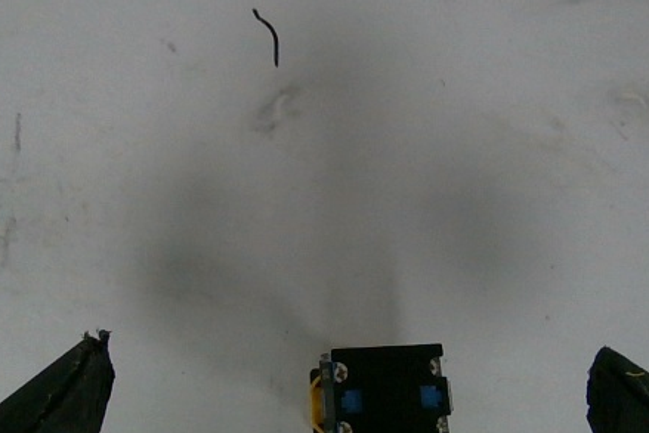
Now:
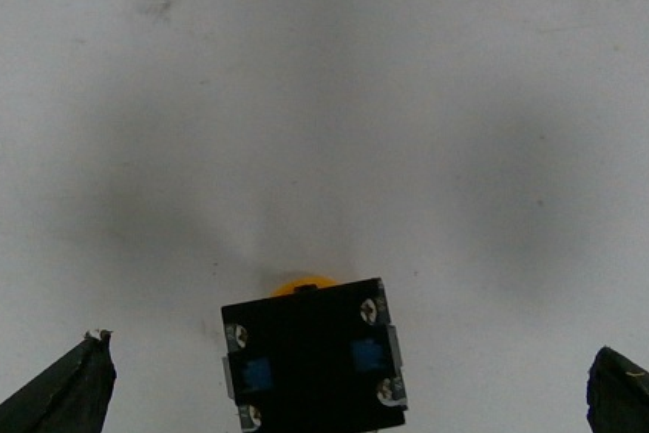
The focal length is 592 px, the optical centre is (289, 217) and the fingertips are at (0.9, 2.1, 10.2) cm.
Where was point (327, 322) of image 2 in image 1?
[405, 370]
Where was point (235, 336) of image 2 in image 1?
[336, 372]
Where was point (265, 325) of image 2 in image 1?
[360, 366]
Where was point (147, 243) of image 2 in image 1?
[233, 307]
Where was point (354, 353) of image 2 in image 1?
[422, 395]
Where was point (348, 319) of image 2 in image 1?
[419, 370]
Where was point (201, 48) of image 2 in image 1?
[295, 161]
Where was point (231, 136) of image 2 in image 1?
[310, 232]
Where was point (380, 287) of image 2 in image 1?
[442, 351]
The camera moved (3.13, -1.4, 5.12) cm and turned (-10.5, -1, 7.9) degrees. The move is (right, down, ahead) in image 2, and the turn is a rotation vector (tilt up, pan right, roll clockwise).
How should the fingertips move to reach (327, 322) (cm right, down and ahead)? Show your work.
Same point in image 1: (405, 370)
Lens distortion: small
With the camera's turn undone = (405, 370) rotated by (10.5, 1, -7.9) degrees = (425, 241)
Disparity in x = 425 - 327 = 98 px
Pixels from centre = 425 - 289 = 136 px
Depth = (focal length * move right - pixels from centre * move ahead) / disparity = (592 * 3.13 - 136 * 5.12) / 98 = (1852.96 - 696.32) / 98 = 1156.64 / 98 = 11.8 cm
Right of the camera = (x - centre x) * depth / focal length = (327 - 289) * 11.8 / 592 = 0.8 cm
Down from the camera = (y - centre y) * depth / focal length = (322 - 217) * 11.8 / 592 = 2.1 cm
From the fingertips = (right, down, depth) - fingertips = (0.8, 2.1, 11.8) - (0.9, 2.1, 10.2) = (-0.1, 0.0, 1.6) cm
Between the fingers? maybe
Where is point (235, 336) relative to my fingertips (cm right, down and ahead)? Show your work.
Same point in image 1: (336, 372)
Lens distortion: small
With the camera's turn undone = (336, 372) rotated by (10.5, 1, -7.9) degrees = (358, 252)
Disparity in x = 358 - 235 = 123 px
Pixels from centre = 358 - 289 = 69 px
Depth = (focal length * move right - pixels from centre * move ahead) / disparity = (592 * 3.13 - 69 * 5.12) / 123 = (1852.96 - 353.28) / 123 = 1499.68 / 123 = 12.2 cm
Right of the camera = (x - centre x) * depth / focal length = (235 - 289) * 12.2 / 592 = -1.1 cm
Down from the camera = (y - centre y) * depth / focal length = (336 - 217) * 12.2 / 592 = 2.5 cm
From the fingertips = (right, down, depth) - fingertips = (-1.1, 2.5, 12.2) - (0.9, 2.1, 10.2) = (-2.0, 0.4, 2.0) cm
Between the fingers? no
